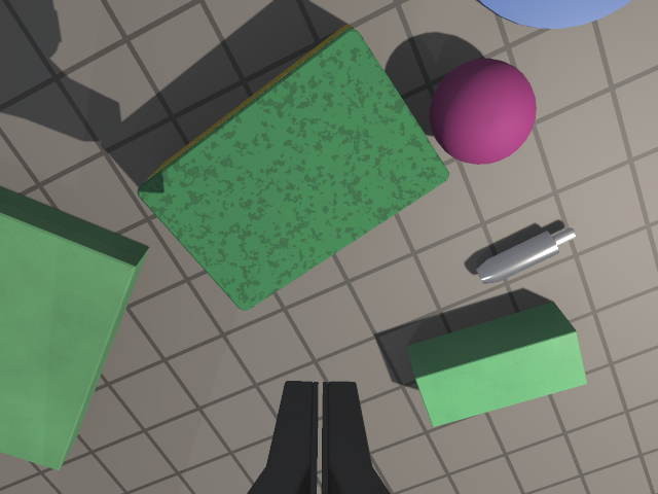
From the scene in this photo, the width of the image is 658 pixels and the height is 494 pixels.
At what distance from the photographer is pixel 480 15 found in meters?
0.237

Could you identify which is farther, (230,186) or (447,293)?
(447,293)

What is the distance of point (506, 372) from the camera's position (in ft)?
0.903

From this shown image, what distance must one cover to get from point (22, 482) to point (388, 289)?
0.254 metres

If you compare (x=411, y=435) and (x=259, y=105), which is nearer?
(x=259, y=105)

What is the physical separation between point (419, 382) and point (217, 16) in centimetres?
19.3

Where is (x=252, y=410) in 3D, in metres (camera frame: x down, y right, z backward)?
(0.093, -0.044, -0.319)

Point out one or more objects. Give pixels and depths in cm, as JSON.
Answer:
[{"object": "box", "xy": [56, 322], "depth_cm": 26.7}, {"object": "ball", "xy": [482, 111], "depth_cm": 21.2}, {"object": "plug", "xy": [523, 255], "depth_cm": 27.0}, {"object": "block", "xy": [498, 363], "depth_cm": 27.3}, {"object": "sponge", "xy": [295, 172], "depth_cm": 22.4}]

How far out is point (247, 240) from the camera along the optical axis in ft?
0.774

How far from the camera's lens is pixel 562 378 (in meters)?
0.277

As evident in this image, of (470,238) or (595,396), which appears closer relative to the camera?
(470,238)

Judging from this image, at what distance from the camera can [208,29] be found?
238mm

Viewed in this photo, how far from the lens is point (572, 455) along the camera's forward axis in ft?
1.103

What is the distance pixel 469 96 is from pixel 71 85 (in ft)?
0.563

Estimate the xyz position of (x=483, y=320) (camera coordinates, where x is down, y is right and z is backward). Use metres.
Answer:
(0.039, 0.083, -0.297)

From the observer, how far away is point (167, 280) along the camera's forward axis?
28.5 centimetres

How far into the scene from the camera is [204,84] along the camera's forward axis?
0.810ft

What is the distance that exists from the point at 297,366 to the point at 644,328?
0.189 m
